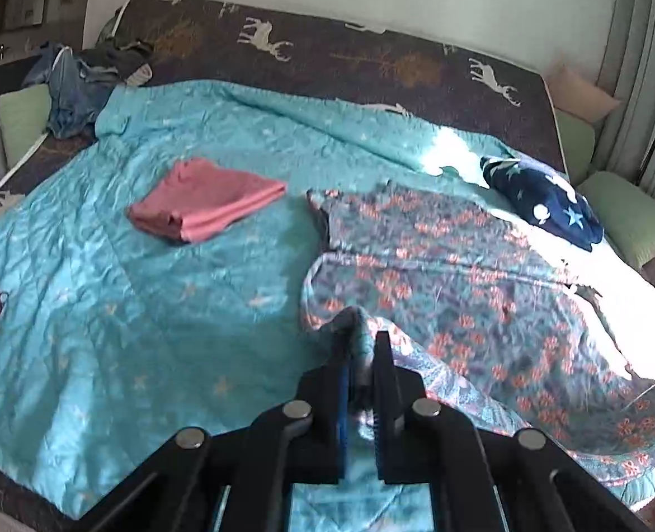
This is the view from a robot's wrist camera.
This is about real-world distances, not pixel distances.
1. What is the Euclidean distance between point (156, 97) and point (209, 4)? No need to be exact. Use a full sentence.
The real-world distance between point (156, 97) and point (209, 4) is approximately 50 centimetres.
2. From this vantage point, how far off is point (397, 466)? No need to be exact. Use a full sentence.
The camera sees point (397, 466) at a depth of 7 centimetres.
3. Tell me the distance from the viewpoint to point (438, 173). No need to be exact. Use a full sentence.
Point (438, 173) lies at roughly 94 centimetres from the camera.
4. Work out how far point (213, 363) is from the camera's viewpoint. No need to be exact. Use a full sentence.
The picture puts point (213, 363) at a depth of 28 centimetres.
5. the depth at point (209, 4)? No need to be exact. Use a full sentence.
The distance from the camera to point (209, 4) is 102 centimetres.
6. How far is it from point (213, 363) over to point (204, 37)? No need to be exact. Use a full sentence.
The vector from point (213, 363) to point (204, 37) has a length of 126 centimetres.
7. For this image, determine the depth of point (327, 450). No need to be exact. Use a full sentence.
The z-distance from the camera to point (327, 450) is 7 centimetres.
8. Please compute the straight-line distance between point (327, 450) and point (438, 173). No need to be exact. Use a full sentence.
The segment joining point (327, 450) and point (438, 173) has a length of 98 centimetres.
